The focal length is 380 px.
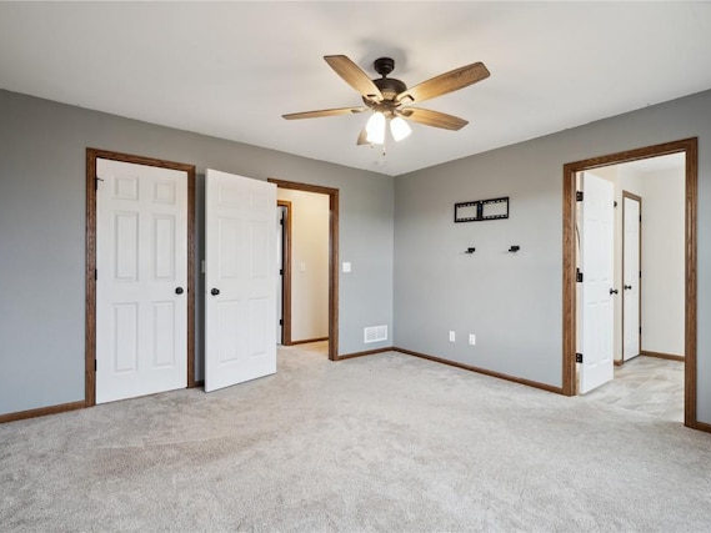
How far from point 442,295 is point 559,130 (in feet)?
6.77

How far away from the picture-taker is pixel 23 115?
276 centimetres

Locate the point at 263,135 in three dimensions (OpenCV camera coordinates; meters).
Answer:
(-0.89, -1.26, 3.63)

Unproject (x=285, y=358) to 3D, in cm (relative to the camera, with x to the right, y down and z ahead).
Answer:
(-86, 114, 468)

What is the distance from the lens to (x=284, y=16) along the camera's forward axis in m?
1.90

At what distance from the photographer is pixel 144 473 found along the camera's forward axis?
2.06 meters

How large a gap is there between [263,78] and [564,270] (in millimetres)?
2974

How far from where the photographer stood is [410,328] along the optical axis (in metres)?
4.97

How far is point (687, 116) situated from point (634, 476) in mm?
2476

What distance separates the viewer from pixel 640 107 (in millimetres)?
2988

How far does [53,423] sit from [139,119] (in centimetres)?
246

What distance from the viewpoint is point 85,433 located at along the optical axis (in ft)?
8.30

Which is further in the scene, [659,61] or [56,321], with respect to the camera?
[56,321]

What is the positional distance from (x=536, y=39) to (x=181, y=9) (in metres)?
1.86

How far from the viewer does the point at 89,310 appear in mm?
2999

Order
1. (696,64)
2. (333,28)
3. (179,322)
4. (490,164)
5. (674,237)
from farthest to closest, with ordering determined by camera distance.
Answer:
(674,237), (490,164), (179,322), (696,64), (333,28)

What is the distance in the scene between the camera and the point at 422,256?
189 inches

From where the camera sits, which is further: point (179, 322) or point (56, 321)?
point (179, 322)

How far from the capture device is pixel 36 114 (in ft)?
9.22

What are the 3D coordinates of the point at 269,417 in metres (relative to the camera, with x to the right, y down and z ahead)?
(-0.65, 1.14, 2.85)

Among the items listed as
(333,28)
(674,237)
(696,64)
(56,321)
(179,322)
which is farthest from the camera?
(674,237)

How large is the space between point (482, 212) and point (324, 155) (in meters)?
1.86
